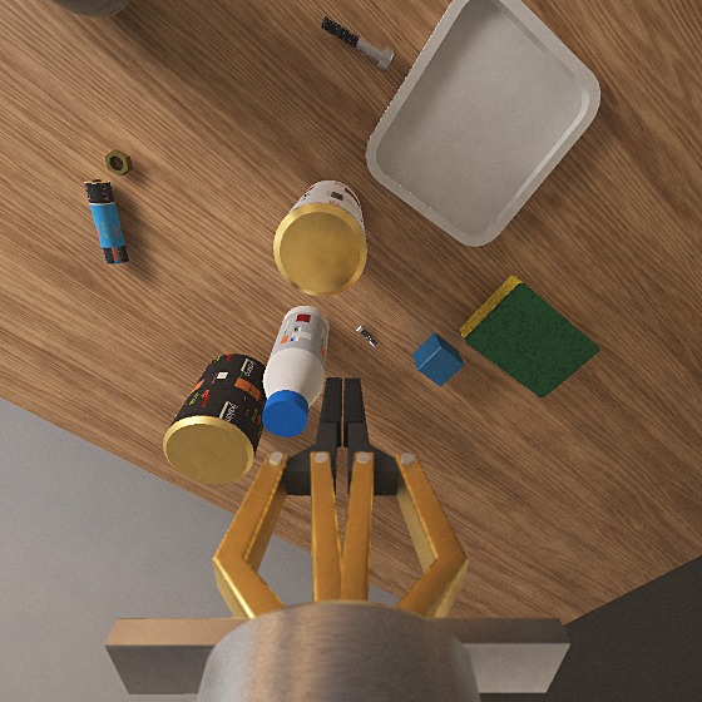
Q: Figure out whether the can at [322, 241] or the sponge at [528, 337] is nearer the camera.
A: Weighing the sponge at [528, 337] against the can at [322, 241] for camera distance, the nearer is the can.
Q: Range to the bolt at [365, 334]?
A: The depth of the bolt at [365, 334] is 38 cm.
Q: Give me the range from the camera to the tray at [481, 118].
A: The camera sees the tray at [481, 118] at a depth of 30 cm.
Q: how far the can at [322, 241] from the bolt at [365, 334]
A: The real-world distance between the can at [322, 241] and the bolt at [365, 334] is approximately 18 cm.
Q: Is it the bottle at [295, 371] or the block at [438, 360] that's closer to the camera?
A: Comparing the bottle at [295, 371] with the block at [438, 360], the nearer to the camera is the bottle.
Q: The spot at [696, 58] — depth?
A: The z-distance from the camera to the spot at [696, 58] is 29 cm.
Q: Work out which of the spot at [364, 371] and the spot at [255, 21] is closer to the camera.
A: Between the spot at [364, 371] and the spot at [255, 21], the one more in the foreground is the spot at [255, 21].
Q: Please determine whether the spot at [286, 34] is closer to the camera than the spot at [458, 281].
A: yes
